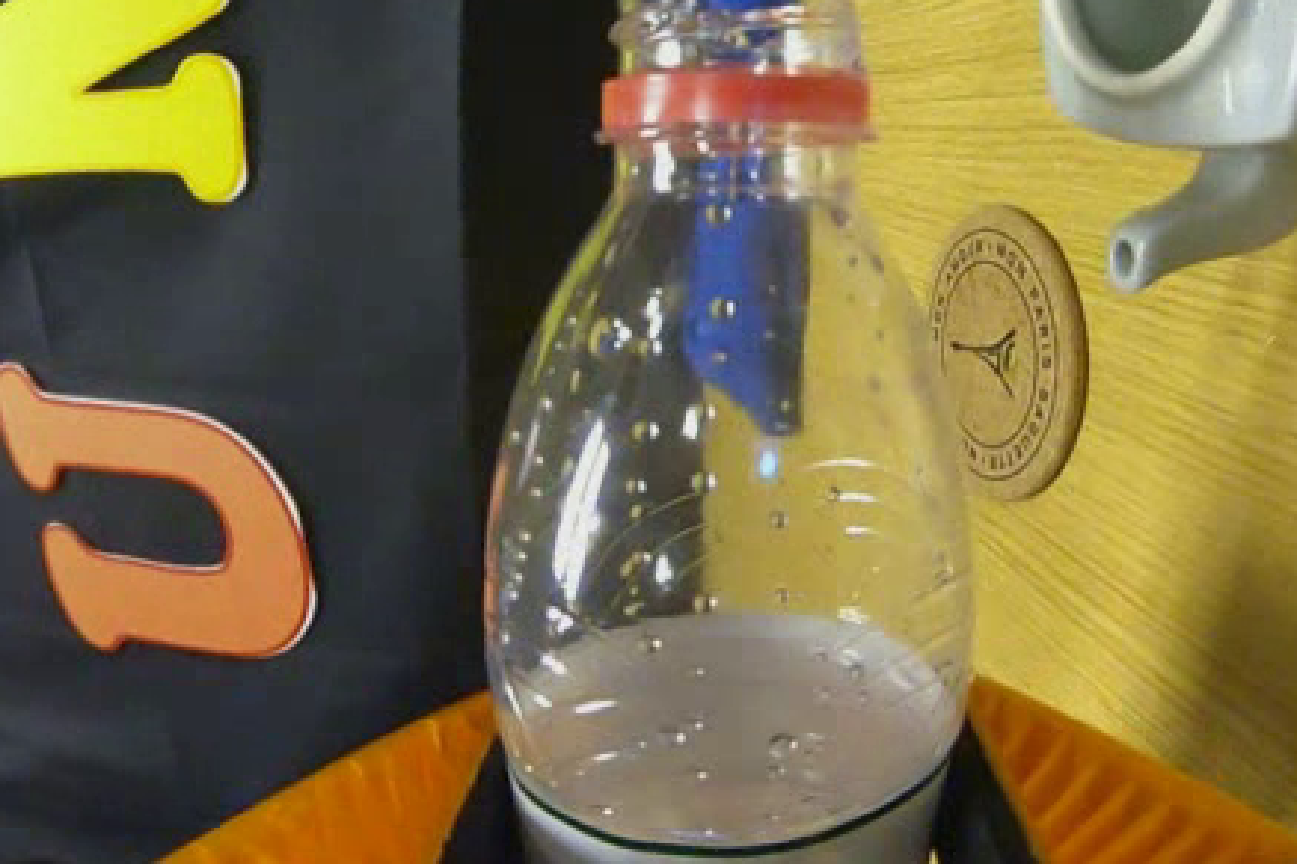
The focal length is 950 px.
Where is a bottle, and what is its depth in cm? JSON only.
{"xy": [722, 479], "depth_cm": 9.2}
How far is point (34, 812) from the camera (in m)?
0.623
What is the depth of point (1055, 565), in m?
0.250
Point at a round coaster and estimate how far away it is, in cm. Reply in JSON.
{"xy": [998, 292], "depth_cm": 28.7}
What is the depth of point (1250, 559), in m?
0.177
